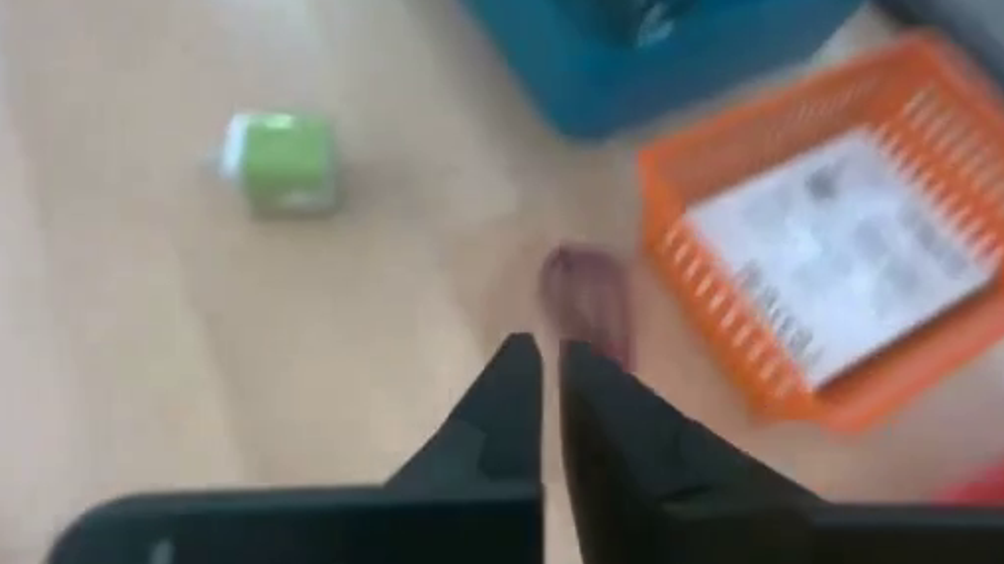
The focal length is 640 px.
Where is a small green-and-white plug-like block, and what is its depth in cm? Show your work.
Location: (279, 159)
Edges: (220, 166), (336, 161)
Size in the image = √((336 - 220)² + (166 - 161)²) = 116 px
Real size ≈ 4.4 cm
Depth = focal length × real size / size in the image = 640 × 4.4 / 116 = 24.3 cm
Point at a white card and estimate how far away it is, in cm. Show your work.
Location: (848, 262)
Edges: (783, 165), (905, 332)
Size in the image = √((905 - 783)² + (332 - 165)²) = 207 px
Real size ≈ 8.4 cm
Depth = focal length × real size / size in the image = 640 × 8.4 / 207 = 26.0 cm
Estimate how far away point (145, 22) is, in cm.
31.2
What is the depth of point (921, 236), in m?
0.271
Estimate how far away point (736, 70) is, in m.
0.305
